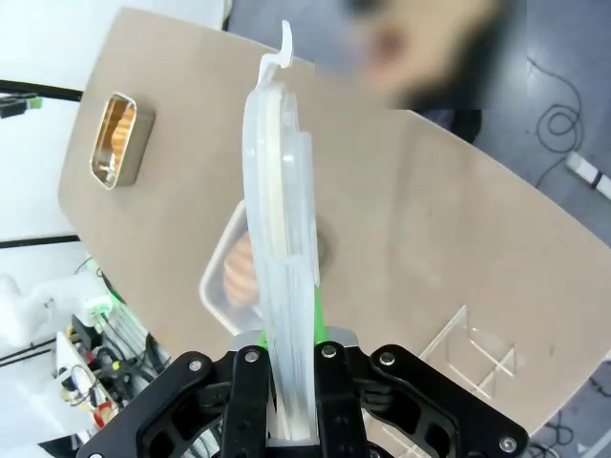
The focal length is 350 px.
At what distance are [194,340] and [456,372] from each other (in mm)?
456

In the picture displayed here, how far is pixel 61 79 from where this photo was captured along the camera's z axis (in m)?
1.101

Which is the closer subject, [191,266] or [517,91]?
[191,266]

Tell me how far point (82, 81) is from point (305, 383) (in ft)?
5.407

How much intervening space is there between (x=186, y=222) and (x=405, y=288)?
0.396 metres

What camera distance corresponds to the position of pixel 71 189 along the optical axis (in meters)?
0.846

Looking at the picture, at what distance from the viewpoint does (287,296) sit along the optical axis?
4.14 inches

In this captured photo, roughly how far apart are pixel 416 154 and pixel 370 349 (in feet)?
0.859

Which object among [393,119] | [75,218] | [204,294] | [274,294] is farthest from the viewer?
[75,218]

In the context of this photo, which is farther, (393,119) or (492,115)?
(492,115)

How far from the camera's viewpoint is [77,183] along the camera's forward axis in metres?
0.824

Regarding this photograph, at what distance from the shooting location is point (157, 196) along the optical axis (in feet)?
2.097

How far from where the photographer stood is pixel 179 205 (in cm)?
60.8

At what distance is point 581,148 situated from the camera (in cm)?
103.1

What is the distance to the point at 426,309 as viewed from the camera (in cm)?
40.8

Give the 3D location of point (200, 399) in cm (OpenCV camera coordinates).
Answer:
(-3.4, 5.1, 9.5)

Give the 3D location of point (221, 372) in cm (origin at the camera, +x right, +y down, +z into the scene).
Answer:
(-2.8, 4.4, 10.1)
